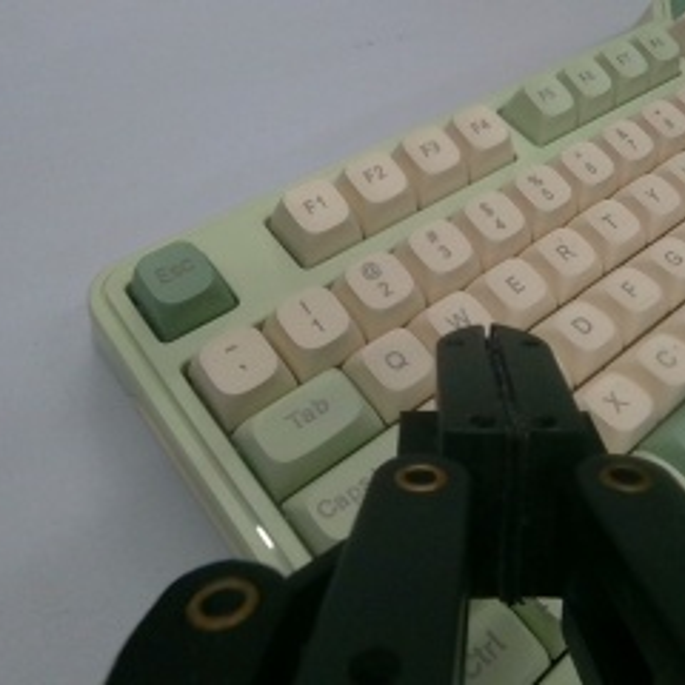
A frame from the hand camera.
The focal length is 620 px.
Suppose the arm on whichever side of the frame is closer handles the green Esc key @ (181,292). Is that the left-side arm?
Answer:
Yes
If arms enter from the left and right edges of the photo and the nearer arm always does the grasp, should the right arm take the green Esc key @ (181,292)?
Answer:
No
